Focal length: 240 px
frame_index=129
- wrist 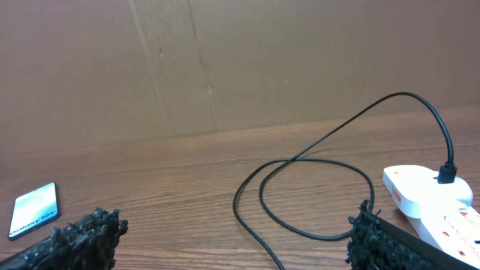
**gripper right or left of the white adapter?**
left

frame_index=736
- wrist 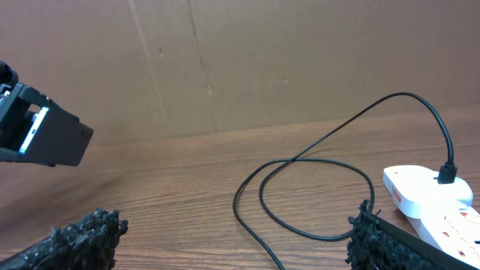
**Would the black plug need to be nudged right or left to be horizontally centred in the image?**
left

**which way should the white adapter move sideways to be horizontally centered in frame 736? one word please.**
left

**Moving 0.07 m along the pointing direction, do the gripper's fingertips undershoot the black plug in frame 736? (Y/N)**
Y

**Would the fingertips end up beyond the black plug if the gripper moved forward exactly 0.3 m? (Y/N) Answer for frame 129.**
Y

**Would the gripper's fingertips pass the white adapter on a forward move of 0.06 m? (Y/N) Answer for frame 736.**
N

